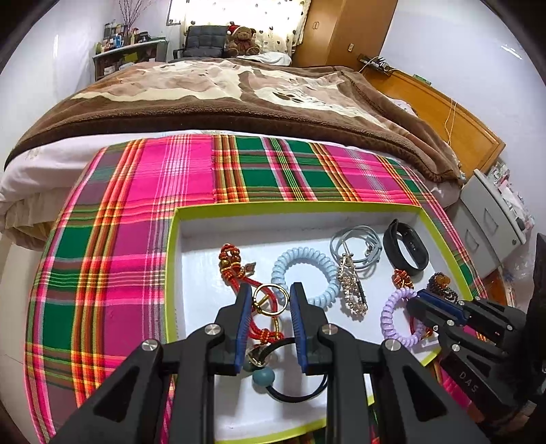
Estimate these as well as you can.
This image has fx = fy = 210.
Question: please estimate depth for the surface at (392, 133)
Use centimetres. No need to be exact.
Answer: 54 cm or so.

Question: Now determine: the surface at (238, 172) or the surface at (267, 149), which is farther from the camera?
Answer: The surface at (267, 149) is more distant.

Question: Estimate how far the surface at (267, 149) lies from the surface at (392, 133) in the physical scene. Use centimetres. No need to be exact.
Answer: approx 53 cm

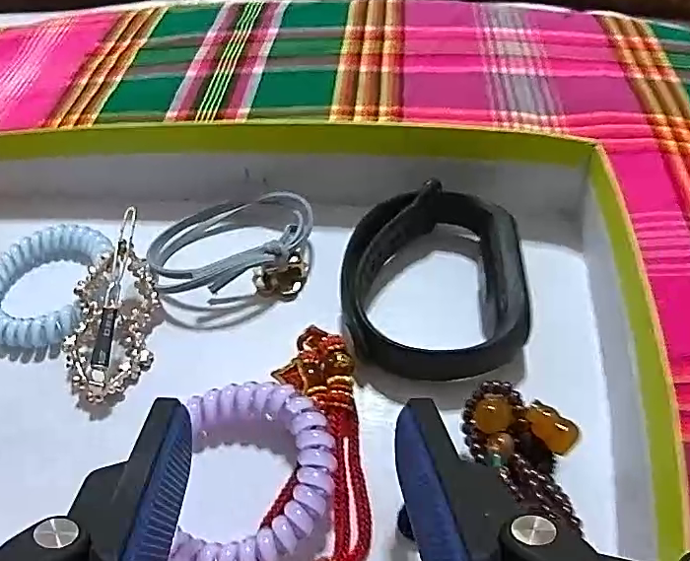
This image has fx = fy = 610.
Question: please estimate depth for the surface at (132, 509)
Use centimetres. No need to be exact.
Answer: 8 cm or so.

Question: Now determine: the surface at (120, 146) or the surface at (633, 322), which is farther from the camera?
Answer: The surface at (120, 146) is more distant.

Question: Estimate how far the surface at (482, 333) lies from the surface at (633, 322) in the physical scene. Use centimetres. No need to be exact.
Answer: approx 5 cm

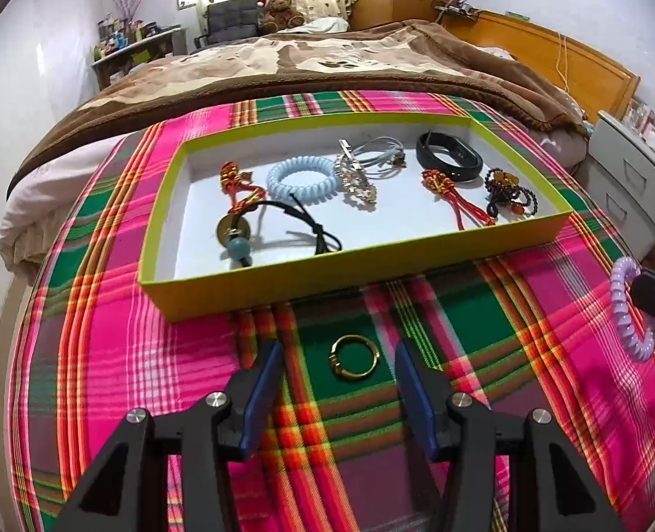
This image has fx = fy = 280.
Question: please estimate depth for the surface at (453, 391)
Use centimetres. No need to be exact.
Answer: 8 cm or so.

Question: Now determine: the surface at (145, 101) or the surface at (496, 192), which is farther from the camera?
Answer: The surface at (145, 101) is more distant.

Question: Estimate how far the surface at (145, 101) lies from the surface at (486, 181) in the physical scene. Use centimetres. No need to be exact.
Answer: approx 77 cm

